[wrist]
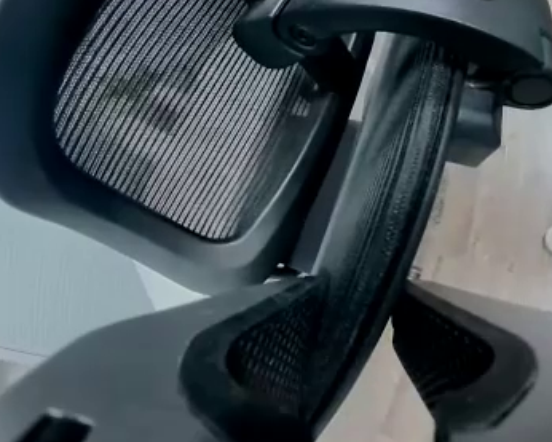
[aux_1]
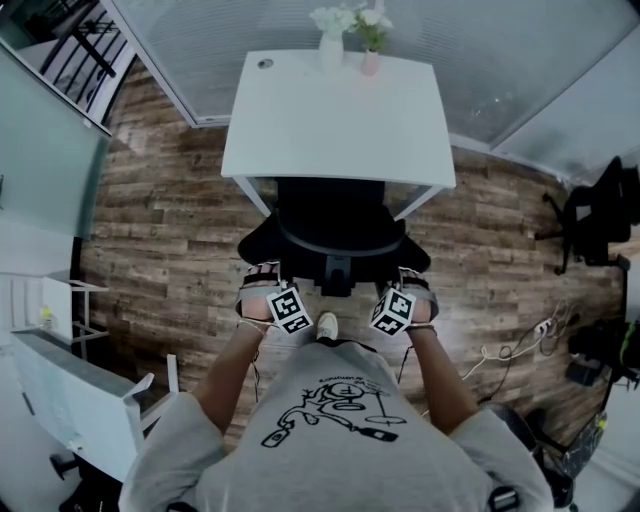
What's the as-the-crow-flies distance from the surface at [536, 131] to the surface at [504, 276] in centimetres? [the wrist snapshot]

Best guess: 57.8 centimetres.

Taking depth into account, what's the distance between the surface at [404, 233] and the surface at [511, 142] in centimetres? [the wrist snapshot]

About 99.5 centimetres apart.

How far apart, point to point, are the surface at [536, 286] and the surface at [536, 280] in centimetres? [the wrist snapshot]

It's about 2.1 centimetres.

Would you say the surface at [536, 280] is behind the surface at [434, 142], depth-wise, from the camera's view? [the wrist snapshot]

Yes

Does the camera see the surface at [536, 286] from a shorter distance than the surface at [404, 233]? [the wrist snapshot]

No

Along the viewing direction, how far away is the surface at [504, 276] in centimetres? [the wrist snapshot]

About 55.6 centimetres.

